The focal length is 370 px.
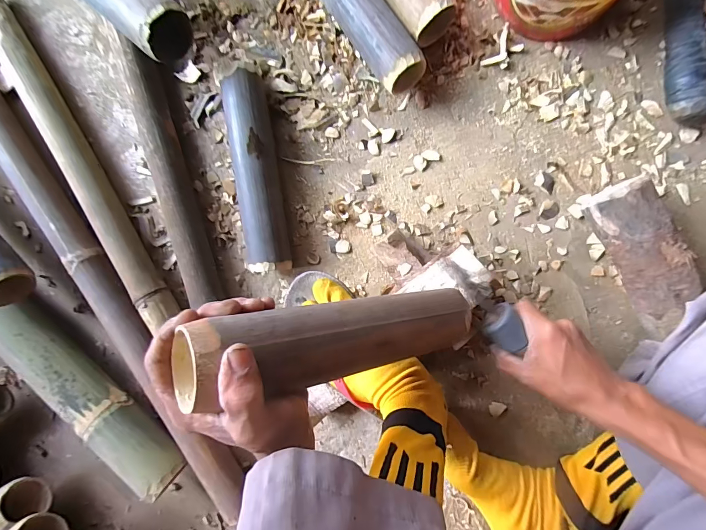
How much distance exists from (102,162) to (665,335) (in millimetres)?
742

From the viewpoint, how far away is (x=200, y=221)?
0.513m

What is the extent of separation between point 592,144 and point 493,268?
0.627 feet

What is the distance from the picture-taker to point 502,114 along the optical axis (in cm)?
47.0

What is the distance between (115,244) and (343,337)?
403 mm

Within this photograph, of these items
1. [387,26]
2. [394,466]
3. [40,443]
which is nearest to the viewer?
[394,466]

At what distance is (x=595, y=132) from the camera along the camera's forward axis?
455 mm

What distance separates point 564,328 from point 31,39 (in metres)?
0.781

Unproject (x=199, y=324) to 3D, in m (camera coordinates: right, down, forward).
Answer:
(-0.090, 0.035, 0.218)

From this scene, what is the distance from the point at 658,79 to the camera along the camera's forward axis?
438 mm

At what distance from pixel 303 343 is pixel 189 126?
41.9cm

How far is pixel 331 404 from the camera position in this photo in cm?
48.3

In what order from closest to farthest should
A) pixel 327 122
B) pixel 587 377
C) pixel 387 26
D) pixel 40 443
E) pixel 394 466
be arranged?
pixel 394 466 < pixel 587 377 < pixel 387 26 < pixel 327 122 < pixel 40 443

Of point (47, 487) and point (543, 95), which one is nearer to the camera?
point (543, 95)

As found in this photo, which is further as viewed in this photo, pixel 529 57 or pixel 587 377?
pixel 529 57

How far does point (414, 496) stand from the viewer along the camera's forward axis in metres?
0.253

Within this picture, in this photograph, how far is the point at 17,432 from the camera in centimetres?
56.4

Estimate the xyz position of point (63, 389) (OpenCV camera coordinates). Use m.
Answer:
(-0.385, 0.166, 0.493)

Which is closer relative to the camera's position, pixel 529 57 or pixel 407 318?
pixel 407 318

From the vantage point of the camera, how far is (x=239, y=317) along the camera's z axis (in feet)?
0.769

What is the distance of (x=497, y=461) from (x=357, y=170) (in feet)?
1.319

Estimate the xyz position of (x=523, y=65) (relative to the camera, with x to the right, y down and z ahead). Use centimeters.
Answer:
(21.3, -24.9, 46.4)

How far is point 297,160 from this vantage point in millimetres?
508
